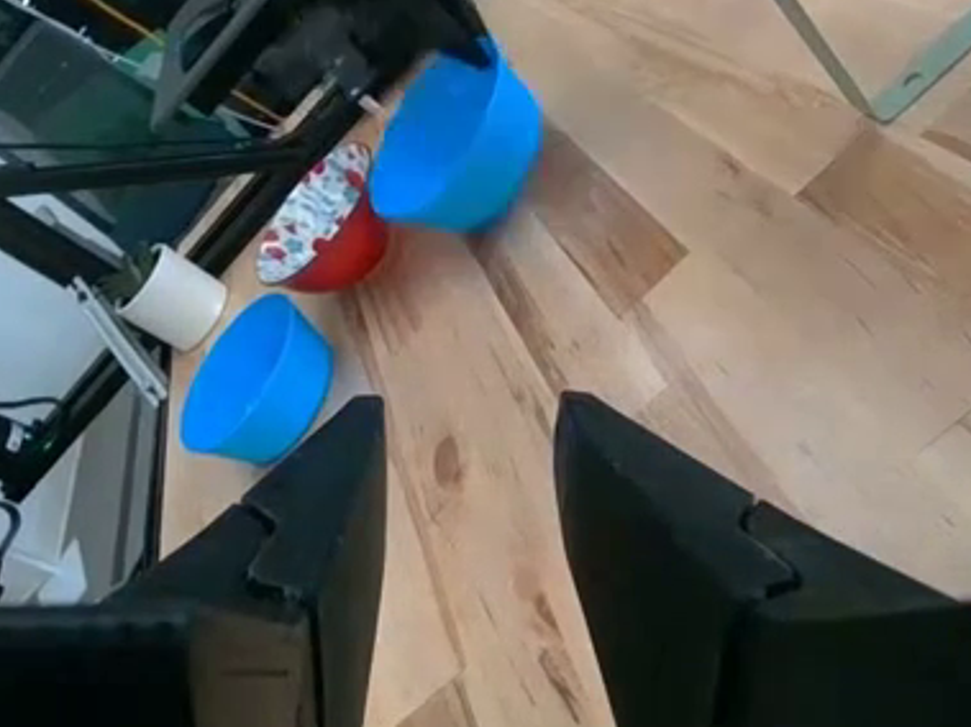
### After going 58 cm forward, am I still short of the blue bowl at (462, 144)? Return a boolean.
False

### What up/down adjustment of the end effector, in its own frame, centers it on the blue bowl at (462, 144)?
Down 4.0 cm

